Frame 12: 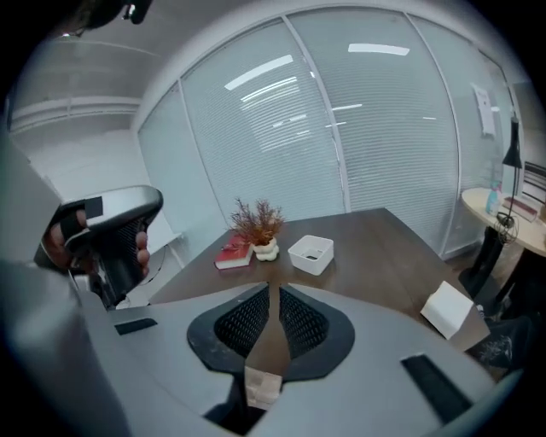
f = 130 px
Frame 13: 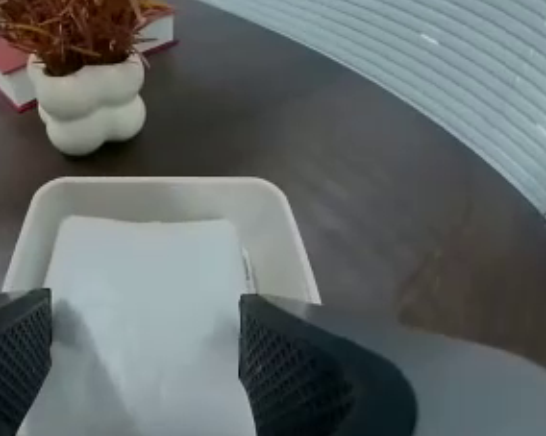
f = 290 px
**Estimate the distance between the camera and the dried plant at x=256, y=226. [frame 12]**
The dried plant at x=256, y=226 sits about 504 mm away.

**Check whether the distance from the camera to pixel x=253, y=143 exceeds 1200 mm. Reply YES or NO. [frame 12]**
NO

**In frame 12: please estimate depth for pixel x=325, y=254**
I'd estimate 432 mm.

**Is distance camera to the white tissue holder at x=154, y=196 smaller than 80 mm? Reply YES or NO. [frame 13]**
NO

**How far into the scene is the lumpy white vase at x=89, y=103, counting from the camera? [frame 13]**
The camera is 180 mm from the lumpy white vase at x=89, y=103.

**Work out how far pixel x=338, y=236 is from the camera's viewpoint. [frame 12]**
It's 597 mm away.

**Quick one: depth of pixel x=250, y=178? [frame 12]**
Maybe 1023 mm.

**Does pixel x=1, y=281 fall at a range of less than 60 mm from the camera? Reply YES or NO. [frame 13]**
NO

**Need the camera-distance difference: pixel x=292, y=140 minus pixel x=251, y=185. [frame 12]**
Depth difference is -225 mm.

